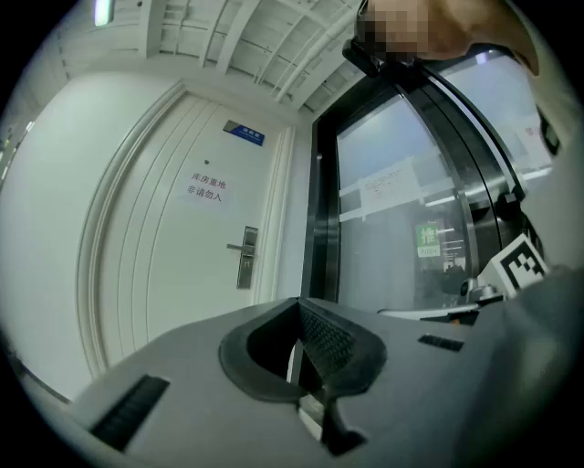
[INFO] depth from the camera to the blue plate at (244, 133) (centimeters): 83
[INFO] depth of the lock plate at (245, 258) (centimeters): 71
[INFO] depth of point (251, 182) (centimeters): 81
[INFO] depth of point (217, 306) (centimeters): 59
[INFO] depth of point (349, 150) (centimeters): 95
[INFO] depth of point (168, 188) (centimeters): 54
